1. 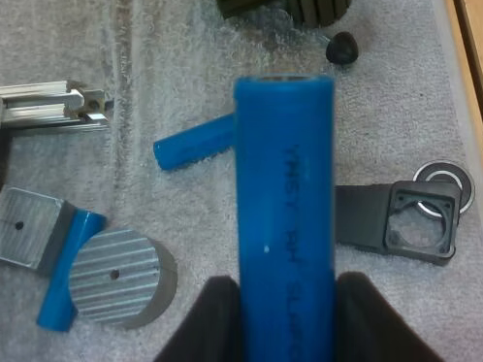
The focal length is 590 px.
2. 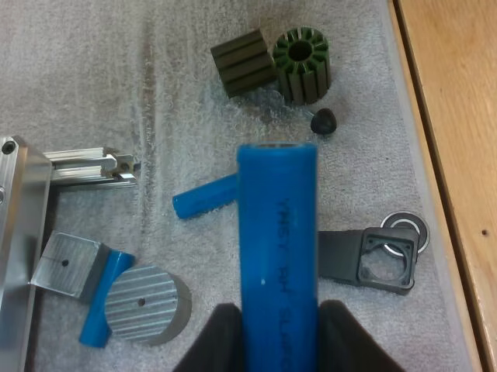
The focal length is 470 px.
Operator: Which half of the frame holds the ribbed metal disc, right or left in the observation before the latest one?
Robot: left
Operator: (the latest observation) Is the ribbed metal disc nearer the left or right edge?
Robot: left
